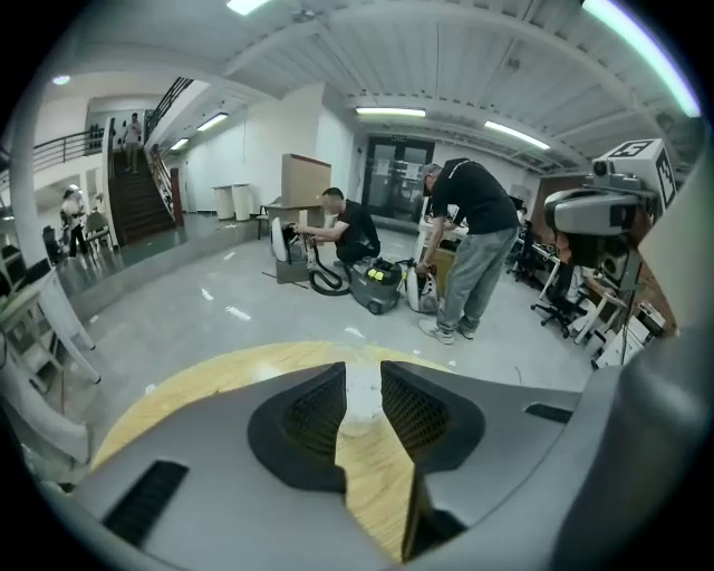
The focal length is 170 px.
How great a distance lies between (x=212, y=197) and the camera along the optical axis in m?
3.48

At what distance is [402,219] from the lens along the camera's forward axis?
497.1 centimetres

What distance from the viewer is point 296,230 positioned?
5.150ft

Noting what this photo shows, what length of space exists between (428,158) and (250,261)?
504.6 cm

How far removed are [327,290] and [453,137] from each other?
4.80 m

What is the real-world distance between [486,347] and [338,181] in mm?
3838

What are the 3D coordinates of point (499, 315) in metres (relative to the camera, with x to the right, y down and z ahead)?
(1.665, 0.393, 1.648)

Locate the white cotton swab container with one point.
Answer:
[365,396]

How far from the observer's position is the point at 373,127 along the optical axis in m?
3.43

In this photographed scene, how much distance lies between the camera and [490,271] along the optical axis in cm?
101.0

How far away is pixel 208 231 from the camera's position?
2256 millimetres

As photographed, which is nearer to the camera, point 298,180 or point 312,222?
point 298,180

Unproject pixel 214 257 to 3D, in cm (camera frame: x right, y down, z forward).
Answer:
(-219.5, -38.1, 209.0)

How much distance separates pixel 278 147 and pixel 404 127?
3074 millimetres

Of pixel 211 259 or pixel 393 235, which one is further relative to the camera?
pixel 393 235

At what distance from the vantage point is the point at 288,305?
145.6 cm

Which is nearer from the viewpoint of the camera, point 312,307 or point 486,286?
point 486,286

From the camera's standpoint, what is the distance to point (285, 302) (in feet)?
4.84
